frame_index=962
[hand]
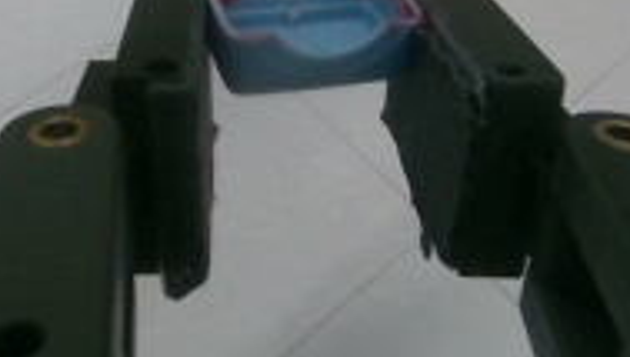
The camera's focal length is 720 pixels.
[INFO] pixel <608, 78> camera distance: 0.19 m
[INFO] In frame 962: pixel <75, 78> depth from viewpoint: 0.18 m
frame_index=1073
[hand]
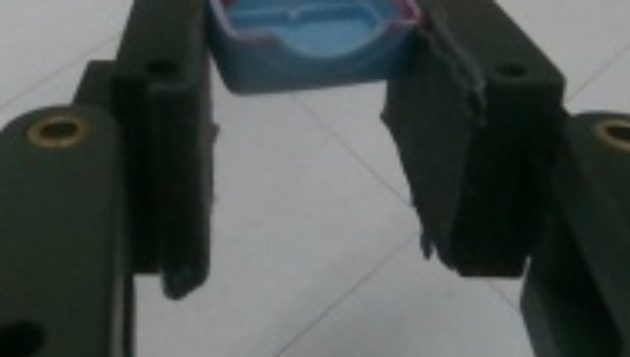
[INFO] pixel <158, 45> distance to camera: 0.09 m
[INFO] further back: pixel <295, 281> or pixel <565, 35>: pixel <565, 35>
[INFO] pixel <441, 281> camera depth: 0.16 m
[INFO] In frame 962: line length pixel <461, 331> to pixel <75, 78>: 0.11 m
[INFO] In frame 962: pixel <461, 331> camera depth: 0.15 m
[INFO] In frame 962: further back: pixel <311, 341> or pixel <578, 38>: pixel <578, 38>
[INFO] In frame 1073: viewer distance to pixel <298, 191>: 0.17 m
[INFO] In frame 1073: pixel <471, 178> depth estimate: 0.09 m
